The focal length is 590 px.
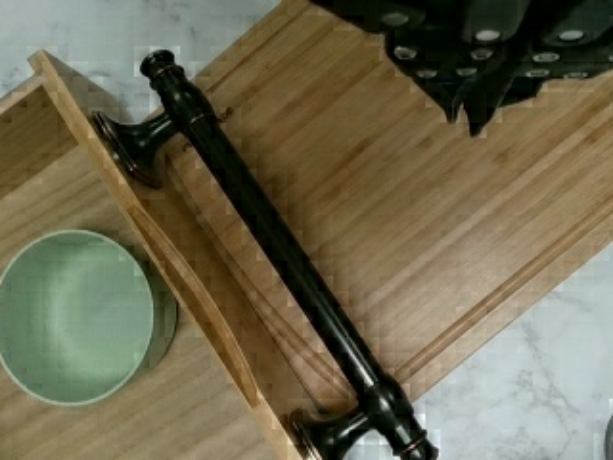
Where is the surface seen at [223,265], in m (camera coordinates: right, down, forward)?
(-0.061, 0.026, 0.441)

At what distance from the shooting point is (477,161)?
0.433 meters

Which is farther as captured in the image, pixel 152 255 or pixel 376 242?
pixel 376 242

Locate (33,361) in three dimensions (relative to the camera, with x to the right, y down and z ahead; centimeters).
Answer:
(-18.8, 9.1, 42.6)

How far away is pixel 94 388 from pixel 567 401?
13.09 inches

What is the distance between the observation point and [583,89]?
42.5cm

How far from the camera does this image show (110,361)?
1.459 feet

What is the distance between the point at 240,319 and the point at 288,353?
0.065 metres

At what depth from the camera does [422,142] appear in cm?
44.1

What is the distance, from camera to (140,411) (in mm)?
445

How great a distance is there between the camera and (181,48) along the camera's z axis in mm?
479

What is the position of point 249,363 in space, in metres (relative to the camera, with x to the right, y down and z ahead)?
(-0.033, 0.079, 0.354)

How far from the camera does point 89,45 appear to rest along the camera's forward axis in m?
0.493

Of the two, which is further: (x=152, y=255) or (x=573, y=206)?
(x=573, y=206)

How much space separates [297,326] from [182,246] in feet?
0.365

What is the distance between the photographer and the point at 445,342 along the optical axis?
0.425 meters

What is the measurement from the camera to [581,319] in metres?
0.417

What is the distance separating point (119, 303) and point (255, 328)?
109mm

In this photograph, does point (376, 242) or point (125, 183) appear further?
point (376, 242)

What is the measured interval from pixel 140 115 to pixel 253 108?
9.1cm

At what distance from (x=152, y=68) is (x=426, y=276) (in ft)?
0.784
